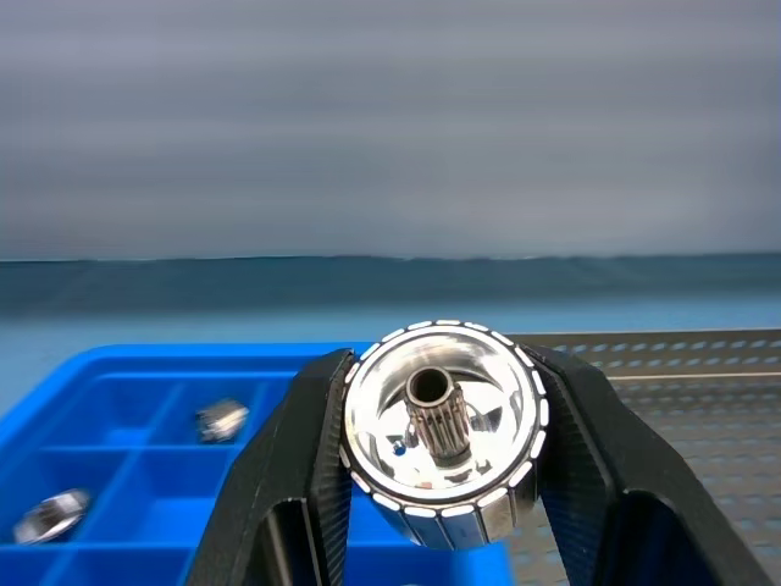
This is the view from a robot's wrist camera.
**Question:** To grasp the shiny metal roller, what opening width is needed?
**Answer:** Approximately 3.2 cm

